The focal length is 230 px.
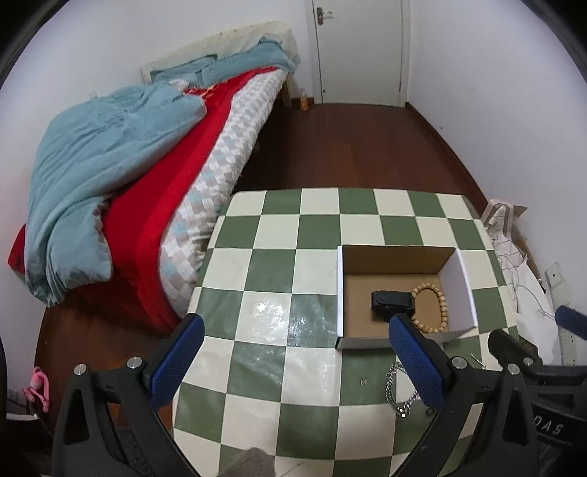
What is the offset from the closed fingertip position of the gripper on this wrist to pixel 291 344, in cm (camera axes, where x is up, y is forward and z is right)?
(-9.6, 15.8, -0.4)

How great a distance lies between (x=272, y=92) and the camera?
1.039 metres

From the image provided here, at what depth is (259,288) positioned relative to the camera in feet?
1.126

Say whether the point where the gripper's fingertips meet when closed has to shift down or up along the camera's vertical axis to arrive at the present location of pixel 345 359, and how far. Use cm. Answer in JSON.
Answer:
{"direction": "down", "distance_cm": 11.2}

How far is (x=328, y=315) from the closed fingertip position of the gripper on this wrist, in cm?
19.2

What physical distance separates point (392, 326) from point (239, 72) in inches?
72.02

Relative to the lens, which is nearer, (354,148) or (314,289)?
(314,289)

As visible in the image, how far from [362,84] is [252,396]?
2384 mm

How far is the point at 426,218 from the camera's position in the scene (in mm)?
387

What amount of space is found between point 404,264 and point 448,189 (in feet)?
3.643

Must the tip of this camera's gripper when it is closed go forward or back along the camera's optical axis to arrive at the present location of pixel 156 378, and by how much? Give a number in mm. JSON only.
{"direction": "back", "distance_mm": 72}

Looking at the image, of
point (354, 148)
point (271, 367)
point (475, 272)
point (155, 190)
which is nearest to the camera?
point (271, 367)

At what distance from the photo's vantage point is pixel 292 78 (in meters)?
1.685

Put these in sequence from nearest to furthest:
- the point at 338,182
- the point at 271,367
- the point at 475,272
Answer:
the point at 271,367
the point at 475,272
the point at 338,182

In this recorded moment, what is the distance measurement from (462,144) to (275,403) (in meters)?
1.608

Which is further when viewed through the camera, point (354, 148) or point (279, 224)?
point (354, 148)

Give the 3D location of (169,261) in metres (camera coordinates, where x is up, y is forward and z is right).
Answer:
(-0.024, 0.378, -0.237)

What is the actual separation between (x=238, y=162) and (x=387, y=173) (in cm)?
90.2

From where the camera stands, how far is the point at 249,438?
212mm

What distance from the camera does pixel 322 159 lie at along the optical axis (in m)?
1.284

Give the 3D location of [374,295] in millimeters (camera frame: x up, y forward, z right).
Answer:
(-58, 261, 98)

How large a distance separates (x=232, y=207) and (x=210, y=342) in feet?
0.909

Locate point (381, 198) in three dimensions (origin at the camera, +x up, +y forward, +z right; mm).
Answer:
(103, 429, 176)

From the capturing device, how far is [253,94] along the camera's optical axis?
2.986 ft

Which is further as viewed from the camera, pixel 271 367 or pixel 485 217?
pixel 485 217

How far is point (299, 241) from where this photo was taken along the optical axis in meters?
0.387

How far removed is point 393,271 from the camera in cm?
32.3
